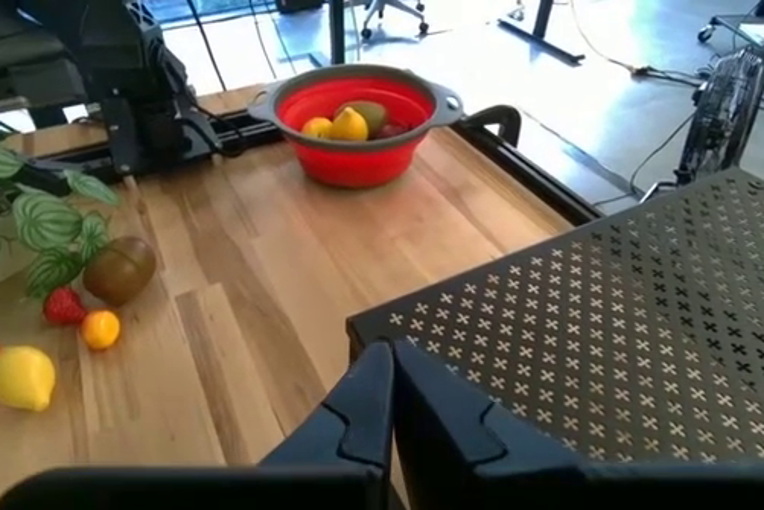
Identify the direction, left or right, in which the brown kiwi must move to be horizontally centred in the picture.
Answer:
right
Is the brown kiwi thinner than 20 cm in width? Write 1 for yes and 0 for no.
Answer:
1
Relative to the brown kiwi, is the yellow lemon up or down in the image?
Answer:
down
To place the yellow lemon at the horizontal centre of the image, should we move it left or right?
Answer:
right
